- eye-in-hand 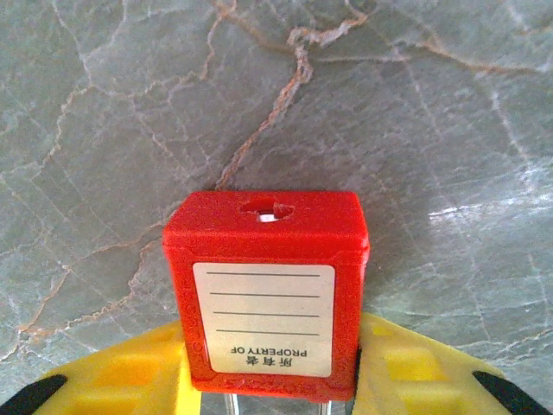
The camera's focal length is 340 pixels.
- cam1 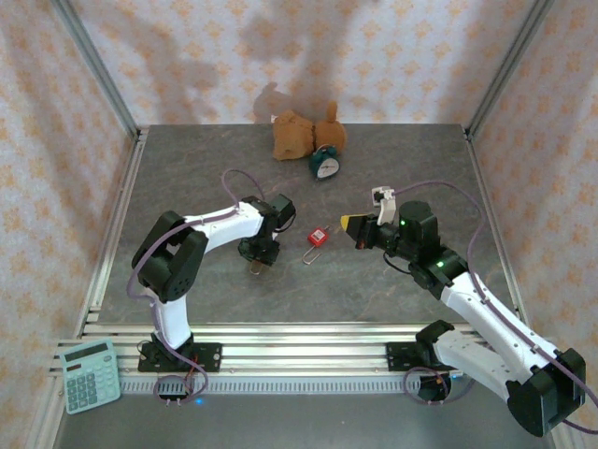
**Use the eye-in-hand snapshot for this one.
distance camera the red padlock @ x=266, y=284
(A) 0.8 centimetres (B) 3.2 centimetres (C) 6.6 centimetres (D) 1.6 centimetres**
(C)

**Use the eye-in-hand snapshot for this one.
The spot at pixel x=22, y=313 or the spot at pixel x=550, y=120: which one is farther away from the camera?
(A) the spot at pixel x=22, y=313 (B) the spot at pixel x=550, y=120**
(A)

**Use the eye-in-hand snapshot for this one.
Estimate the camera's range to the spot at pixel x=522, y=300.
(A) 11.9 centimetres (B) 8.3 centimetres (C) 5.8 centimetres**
(B)

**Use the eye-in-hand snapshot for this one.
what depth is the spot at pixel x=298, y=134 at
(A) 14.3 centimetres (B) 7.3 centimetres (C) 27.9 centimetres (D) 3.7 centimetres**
(B)

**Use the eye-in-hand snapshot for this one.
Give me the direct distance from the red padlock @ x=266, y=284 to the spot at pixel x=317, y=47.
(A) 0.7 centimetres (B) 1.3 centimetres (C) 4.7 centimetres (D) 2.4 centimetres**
(C)

